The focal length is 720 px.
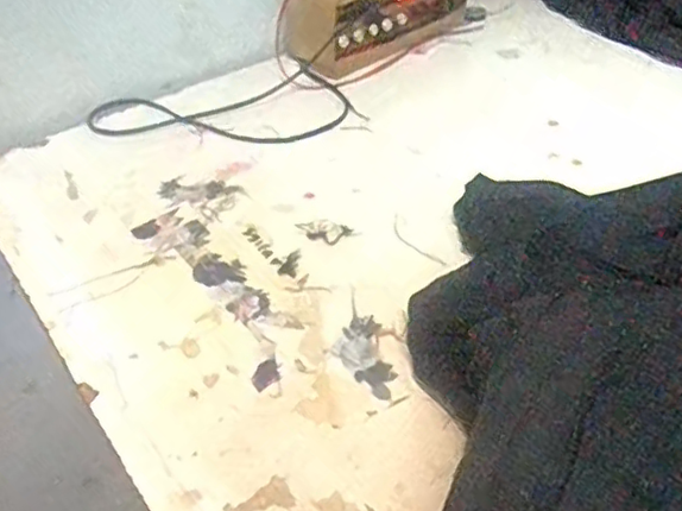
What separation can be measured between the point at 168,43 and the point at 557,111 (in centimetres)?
35.4

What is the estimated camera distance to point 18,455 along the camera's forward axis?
0.802 metres

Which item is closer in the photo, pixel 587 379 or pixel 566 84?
pixel 587 379

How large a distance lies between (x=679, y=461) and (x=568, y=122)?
0.347 m

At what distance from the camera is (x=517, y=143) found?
0.584 metres

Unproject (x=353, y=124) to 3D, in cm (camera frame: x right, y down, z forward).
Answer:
(1.1, -11.3, 62.0)

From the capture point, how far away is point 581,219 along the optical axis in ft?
1.478

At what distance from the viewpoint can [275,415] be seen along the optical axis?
406mm

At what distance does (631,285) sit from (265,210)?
26.0cm

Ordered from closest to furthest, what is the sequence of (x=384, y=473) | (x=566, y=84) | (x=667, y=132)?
(x=384, y=473), (x=667, y=132), (x=566, y=84)

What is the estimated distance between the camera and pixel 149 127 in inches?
25.25

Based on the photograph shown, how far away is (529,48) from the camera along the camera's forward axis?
2.326 ft

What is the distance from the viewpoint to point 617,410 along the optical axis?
34.6 centimetres

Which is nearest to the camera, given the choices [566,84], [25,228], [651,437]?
[651,437]

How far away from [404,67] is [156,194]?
0.274m

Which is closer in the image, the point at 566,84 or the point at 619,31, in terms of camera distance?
the point at 566,84

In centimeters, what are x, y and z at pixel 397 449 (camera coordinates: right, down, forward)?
(2.9, 10.1, 38.1)

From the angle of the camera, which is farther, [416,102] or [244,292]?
[416,102]

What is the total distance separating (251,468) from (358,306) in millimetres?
128

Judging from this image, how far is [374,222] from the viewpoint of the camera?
0.524 metres

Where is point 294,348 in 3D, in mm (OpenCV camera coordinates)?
(-28, 56, 438)

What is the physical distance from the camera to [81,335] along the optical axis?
46.7cm

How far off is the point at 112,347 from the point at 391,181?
0.241 metres
